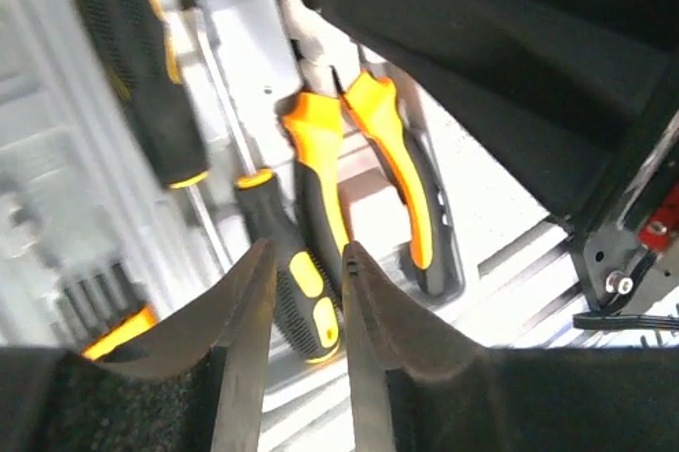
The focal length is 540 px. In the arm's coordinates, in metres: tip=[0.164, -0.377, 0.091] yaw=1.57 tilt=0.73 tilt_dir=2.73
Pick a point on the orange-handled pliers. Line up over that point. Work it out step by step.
Orange-handled pliers: at (330, 63)
Where the gripper would land: (255, 201)
Gap right in the image ≈ 0.029 m
Gap up in the image ≈ 0.051 m
Image right, in the arm's axes = (cos(yaw), sin(yaw)) = (cos(1.57), sin(1.57)) = (0.001, 1.000)
Image up, in the arm's axes = (-sin(yaw), cos(yaw)) = (-1.000, 0.001)
Move = gap right · image right + gap up · image up = 0.029 · (0.001, 1.000) + 0.051 · (-1.000, 0.001) = (-0.051, 0.029) m
Target = tip + move = (0.164, -0.377) + (-0.051, 0.029) = (0.113, -0.348) m
Distance to move = √((-0.051)² + 0.029²) = 0.059 m
Already lined up (within 0.02 m)? 0.059 ≥ 0.02, so no
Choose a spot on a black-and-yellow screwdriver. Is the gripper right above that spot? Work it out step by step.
Black-and-yellow screwdriver: at (118, 4)
Where the gripper would land: (255, 201)
Gap right in the image ≈ -0.045 m
Gap up in the image ≈ 0.069 m
Image right, in the arm's axes = (cos(yaw), sin(yaw)) = (cos(1.57), sin(1.57)) = (0.001, 1.000)
Image up, in the arm's axes = (-sin(yaw), cos(yaw)) = (-1.000, 0.001)
Move = gap right · image right + gap up · image up = -0.045 · (0.001, 1.000) + 0.069 · (-1.000, 0.001) = (-0.069, -0.045) m
Target = tip + move = (0.164, -0.377) + (-0.069, -0.045) = (0.095, -0.422) m
Distance to move = √((-0.069)² + (-0.045)²) = 0.082 m
Lined up (within 0.02 m)? 0.082 ≥ 0.02, so no
